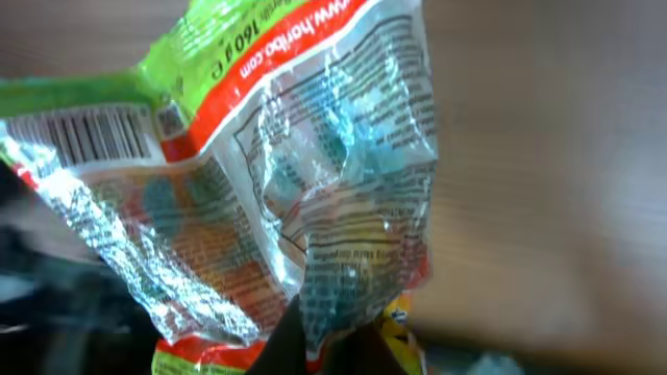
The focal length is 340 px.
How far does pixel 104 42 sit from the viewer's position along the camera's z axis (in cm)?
22.4

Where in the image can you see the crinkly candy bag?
(292, 188)

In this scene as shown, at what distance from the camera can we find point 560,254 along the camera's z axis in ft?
0.743

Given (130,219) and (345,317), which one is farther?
(130,219)

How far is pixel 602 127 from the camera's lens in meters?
0.169

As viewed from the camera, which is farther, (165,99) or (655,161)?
(655,161)

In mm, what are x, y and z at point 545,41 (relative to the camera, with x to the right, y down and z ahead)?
(98, -66, 153)

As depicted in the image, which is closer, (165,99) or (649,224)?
(165,99)

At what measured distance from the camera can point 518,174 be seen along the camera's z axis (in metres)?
0.198

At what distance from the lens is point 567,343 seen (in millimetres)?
282

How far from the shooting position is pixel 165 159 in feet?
0.428

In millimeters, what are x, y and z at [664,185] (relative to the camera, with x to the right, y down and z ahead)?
(177, 0, 178)

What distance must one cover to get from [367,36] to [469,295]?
251 mm

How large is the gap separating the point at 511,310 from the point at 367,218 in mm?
261

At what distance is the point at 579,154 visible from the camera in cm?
18.1

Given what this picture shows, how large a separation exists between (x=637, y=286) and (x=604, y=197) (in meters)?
0.085

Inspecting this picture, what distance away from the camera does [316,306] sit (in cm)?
7.4

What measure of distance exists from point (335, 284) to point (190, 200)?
0.251 ft
